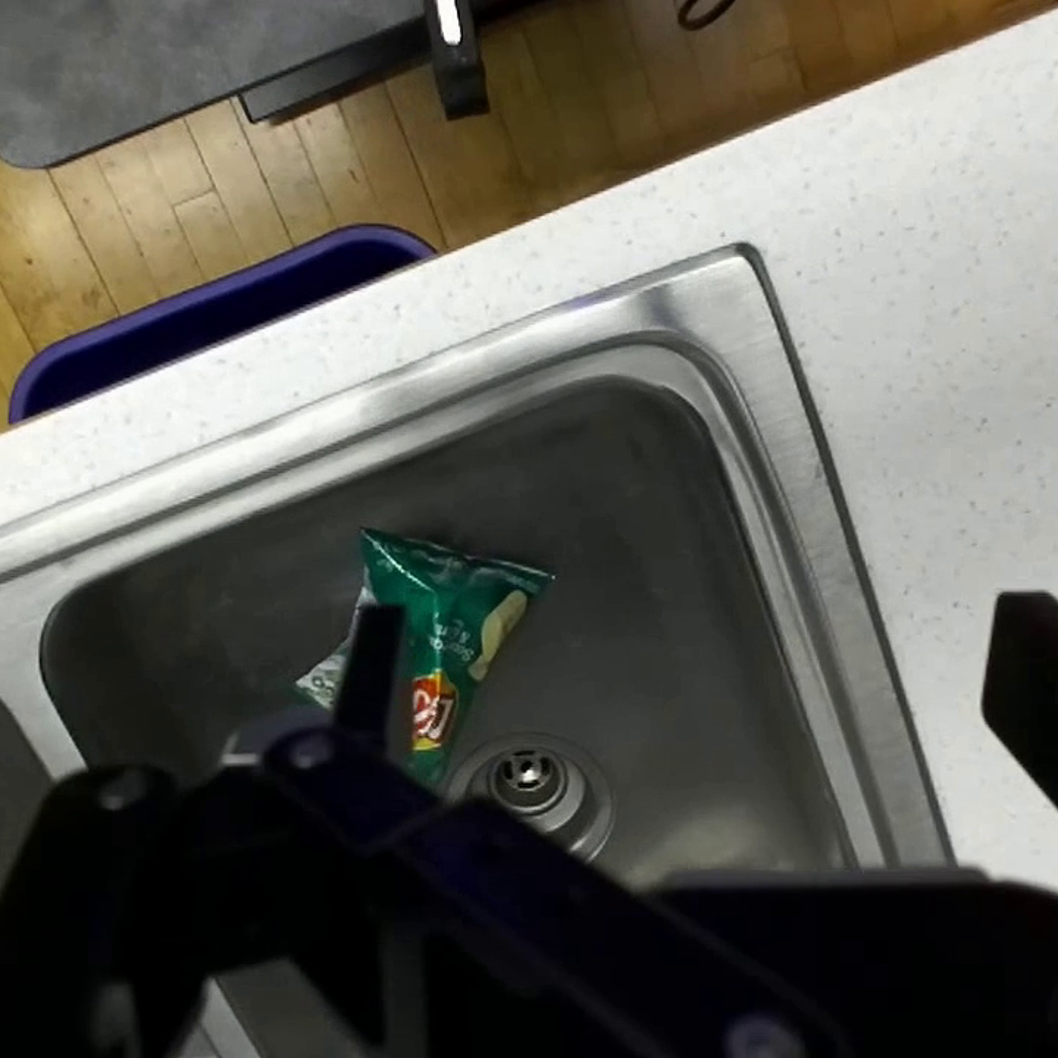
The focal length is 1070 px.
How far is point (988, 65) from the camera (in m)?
0.47
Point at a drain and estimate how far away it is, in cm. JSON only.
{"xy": [529, 773], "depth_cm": 73.7}
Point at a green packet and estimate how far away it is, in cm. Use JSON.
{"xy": [465, 592], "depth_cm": 61.9}
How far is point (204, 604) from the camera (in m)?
0.66
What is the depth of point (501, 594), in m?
0.64
